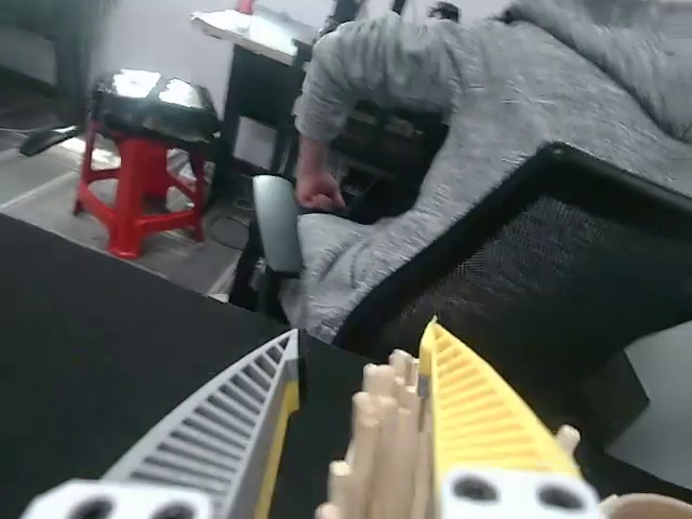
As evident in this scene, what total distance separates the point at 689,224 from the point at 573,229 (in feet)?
0.277

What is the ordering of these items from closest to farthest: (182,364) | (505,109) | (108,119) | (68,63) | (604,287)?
(182,364)
(604,287)
(505,109)
(108,119)
(68,63)

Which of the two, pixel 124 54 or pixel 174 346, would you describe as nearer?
pixel 174 346

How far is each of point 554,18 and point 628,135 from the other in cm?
18.6

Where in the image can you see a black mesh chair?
(541, 261)

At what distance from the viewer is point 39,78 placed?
6.492ft

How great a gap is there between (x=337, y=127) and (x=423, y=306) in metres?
0.443

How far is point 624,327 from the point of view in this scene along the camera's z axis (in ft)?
1.825

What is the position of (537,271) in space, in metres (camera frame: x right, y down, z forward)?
(0.195, 0.017, 0.471)

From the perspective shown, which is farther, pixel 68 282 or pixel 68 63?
pixel 68 63

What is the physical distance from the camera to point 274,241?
0.681 m

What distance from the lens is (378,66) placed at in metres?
0.764

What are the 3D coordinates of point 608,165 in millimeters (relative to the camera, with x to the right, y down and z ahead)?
(204, -66, 368)

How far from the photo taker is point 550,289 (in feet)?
1.606

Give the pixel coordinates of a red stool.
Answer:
[142,184]

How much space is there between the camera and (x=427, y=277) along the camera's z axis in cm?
48.8

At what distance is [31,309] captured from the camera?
36.9 centimetres

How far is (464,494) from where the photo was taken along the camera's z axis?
7.6cm

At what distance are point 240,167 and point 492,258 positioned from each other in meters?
1.656
